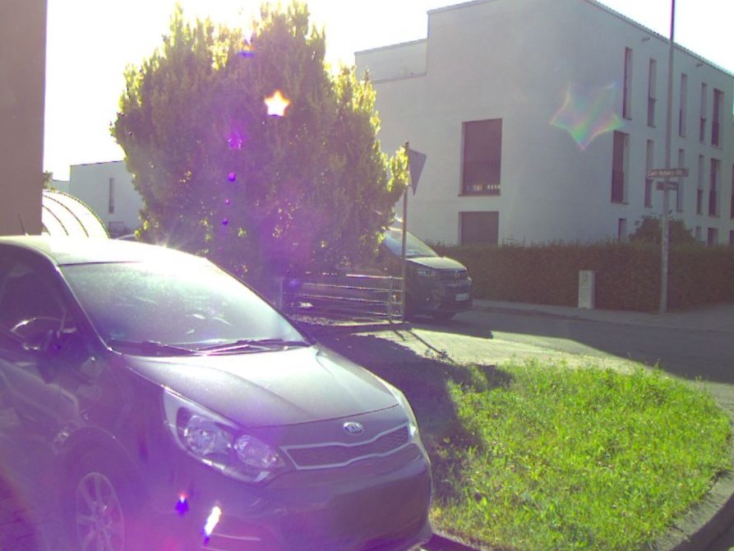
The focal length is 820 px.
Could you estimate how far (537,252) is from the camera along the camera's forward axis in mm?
22795

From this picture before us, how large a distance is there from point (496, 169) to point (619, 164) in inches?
192

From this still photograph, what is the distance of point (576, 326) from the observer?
16.7 m

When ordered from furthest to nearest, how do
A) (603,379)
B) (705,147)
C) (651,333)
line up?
(705,147) > (651,333) > (603,379)

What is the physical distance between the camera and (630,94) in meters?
29.8

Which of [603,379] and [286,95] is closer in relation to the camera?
[603,379]

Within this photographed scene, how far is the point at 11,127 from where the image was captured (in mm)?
11473

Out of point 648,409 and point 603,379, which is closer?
point 648,409

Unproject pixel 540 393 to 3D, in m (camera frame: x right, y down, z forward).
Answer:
(1.64, 1.11, 8.48)

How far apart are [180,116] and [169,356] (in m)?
8.10

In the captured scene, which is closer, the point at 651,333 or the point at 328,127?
the point at 328,127

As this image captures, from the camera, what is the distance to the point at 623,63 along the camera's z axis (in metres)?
29.2

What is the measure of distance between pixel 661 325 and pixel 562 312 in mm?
3212

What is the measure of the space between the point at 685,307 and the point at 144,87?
14891 millimetres

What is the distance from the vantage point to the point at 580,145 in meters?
26.9

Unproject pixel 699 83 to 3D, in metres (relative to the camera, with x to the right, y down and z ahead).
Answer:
(12.80, -7.33, 35.15)

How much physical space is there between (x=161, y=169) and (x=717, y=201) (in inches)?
1247

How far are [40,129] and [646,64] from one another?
24.4 m

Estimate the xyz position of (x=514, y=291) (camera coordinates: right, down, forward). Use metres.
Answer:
(3.84, 0.41, 23.24)

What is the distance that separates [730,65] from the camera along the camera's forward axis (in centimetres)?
3793

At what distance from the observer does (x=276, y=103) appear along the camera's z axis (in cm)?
1149

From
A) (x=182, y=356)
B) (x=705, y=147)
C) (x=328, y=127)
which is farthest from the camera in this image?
(x=705, y=147)

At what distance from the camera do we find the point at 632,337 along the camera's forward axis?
1465 cm
